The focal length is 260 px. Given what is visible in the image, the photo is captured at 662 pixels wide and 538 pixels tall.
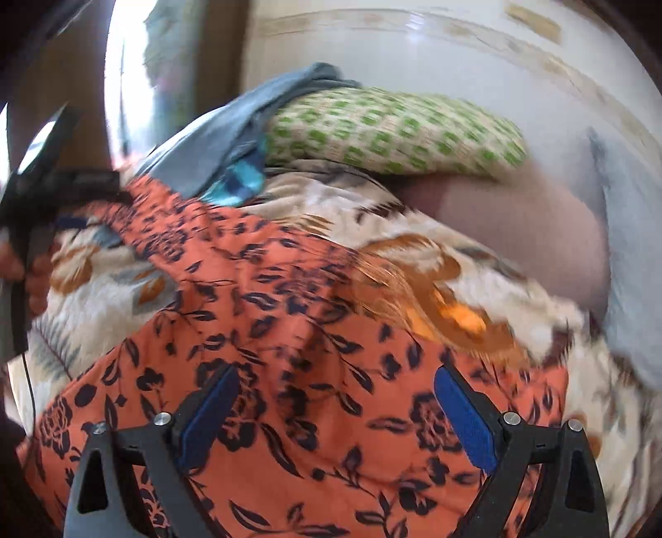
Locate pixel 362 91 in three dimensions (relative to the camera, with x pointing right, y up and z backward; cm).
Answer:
(6.0, 44.3, -43.4)

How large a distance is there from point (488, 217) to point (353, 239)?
10.97 inches

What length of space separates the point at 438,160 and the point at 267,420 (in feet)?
1.491

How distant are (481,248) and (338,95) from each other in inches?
16.63

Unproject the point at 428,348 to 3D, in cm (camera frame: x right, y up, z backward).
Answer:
(9.1, -5.6, -23.4)

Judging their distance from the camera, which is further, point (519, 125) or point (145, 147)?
point (145, 147)

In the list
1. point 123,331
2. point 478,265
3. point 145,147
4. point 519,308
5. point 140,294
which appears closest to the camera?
point 123,331

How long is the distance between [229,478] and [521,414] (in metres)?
0.281

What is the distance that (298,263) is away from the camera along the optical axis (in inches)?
11.66

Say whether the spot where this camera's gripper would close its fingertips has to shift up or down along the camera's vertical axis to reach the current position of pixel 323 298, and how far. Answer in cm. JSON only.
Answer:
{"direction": "up", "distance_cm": 2.9}

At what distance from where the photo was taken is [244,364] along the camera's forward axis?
20.6 centimetres

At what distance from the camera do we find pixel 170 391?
0.542ft

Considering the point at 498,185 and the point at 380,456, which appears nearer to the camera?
the point at 380,456

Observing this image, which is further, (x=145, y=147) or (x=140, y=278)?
(x=145, y=147)

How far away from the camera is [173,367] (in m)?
0.181

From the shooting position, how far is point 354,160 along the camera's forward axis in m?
0.427

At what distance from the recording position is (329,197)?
43.8cm

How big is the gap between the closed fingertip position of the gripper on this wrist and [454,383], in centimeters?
6.1

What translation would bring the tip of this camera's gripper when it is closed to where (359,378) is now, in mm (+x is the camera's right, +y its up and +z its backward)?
(20, -38, -81)

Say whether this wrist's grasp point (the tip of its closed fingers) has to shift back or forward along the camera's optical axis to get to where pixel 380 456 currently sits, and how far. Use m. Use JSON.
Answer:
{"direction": "forward", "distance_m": 0.034}

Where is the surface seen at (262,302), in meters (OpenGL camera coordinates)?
(-0.074, -0.011, -0.252)

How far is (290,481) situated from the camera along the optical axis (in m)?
0.143

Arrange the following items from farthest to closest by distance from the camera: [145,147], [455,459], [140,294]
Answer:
1. [145,147]
2. [140,294]
3. [455,459]

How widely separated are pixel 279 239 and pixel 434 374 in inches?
9.66

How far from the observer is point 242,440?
15.7 cm

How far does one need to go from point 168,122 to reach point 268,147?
2.143 feet

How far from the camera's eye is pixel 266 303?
0.253 meters
